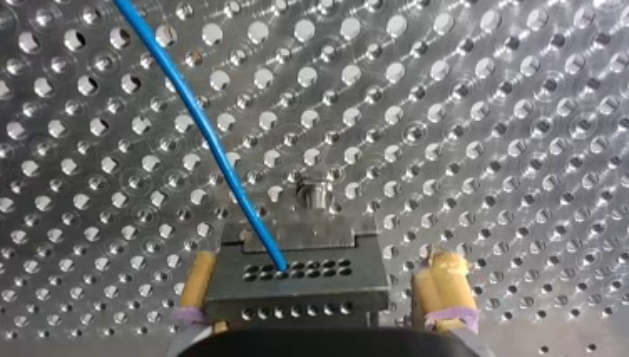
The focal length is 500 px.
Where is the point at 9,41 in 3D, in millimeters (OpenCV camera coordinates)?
(-138, -62, 234)

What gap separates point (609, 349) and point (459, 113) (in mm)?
201

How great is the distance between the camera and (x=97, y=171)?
26.6cm

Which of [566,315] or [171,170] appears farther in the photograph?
[566,315]

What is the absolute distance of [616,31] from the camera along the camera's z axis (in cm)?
22.7

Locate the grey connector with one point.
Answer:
(301, 297)

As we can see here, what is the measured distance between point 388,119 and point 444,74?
0.03m

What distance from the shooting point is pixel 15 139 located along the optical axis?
0.26m

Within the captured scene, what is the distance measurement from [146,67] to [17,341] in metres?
0.21

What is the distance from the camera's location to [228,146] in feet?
0.84

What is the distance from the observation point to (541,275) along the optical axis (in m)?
0.29

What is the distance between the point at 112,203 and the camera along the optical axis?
274 millimetres

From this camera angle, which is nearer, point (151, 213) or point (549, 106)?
point (549, 106)

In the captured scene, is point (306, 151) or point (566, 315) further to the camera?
point (566, 315)

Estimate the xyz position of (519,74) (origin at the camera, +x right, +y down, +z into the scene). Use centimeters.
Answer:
(9.6, -4.8, 23.7)

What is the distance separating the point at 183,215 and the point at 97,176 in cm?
4.8

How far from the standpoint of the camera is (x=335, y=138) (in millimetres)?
255

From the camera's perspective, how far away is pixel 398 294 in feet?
0.99
